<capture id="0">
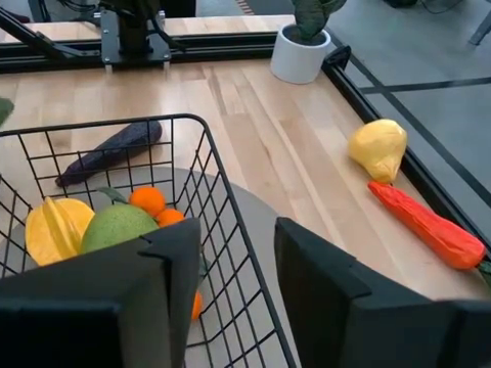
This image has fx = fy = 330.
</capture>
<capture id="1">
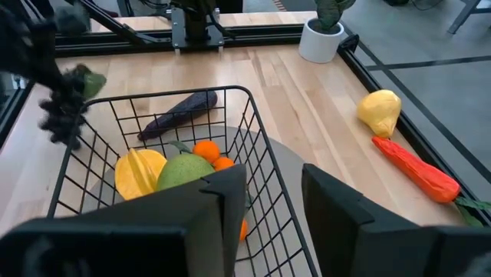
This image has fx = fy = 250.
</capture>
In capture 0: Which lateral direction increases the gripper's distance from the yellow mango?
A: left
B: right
A
